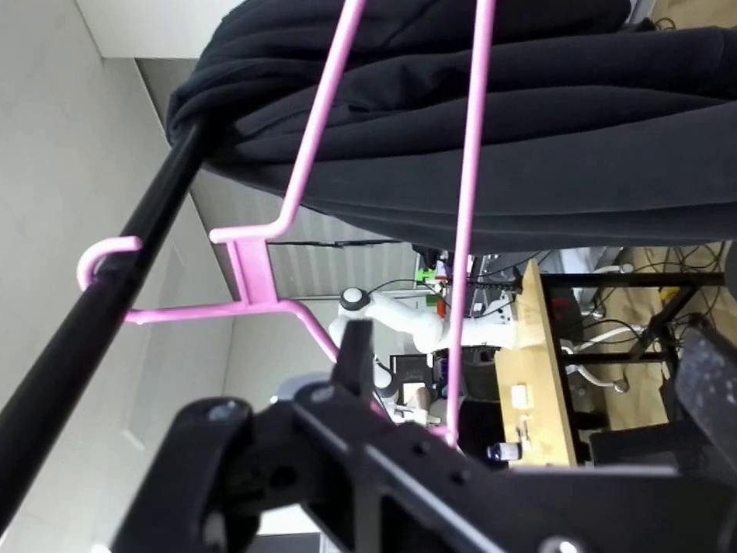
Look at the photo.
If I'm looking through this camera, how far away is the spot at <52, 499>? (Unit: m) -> 2.64 m.
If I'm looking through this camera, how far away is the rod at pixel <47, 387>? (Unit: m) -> 0.25 m.
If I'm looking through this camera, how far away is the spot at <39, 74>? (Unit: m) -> 2.52 m.
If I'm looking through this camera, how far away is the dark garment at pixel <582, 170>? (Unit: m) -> 0.40 m.
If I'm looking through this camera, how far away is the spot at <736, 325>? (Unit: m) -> 2.03 m.
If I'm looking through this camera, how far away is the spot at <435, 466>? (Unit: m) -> 0.09 m.
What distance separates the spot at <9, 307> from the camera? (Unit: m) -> 2.35 m.
